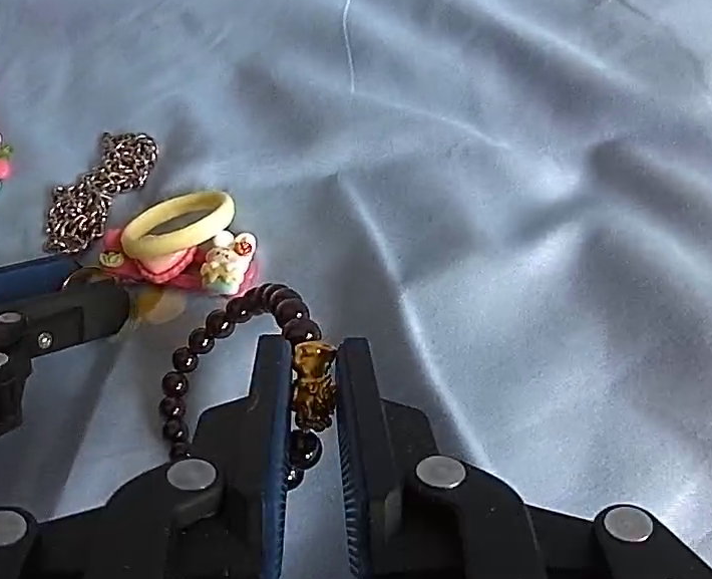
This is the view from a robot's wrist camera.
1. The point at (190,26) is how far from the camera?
I'd estimate 264 mm.
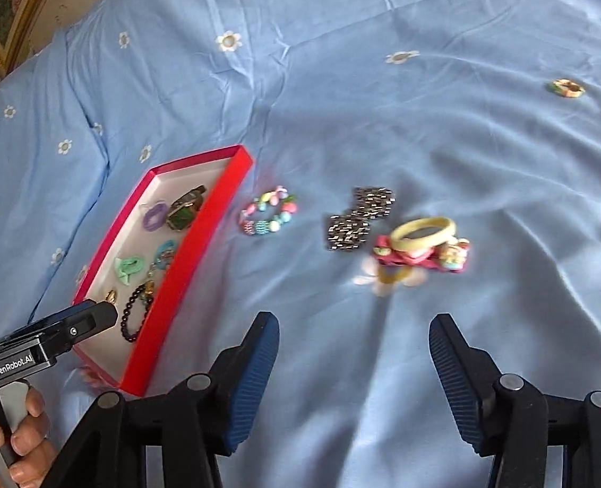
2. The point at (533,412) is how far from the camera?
I'd estimate 54 mm.
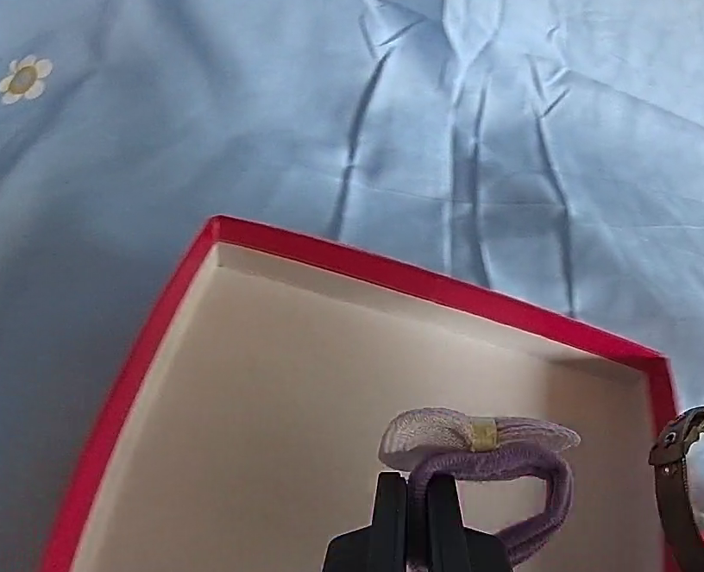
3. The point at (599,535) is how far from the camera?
I'd estimate 177 mm.
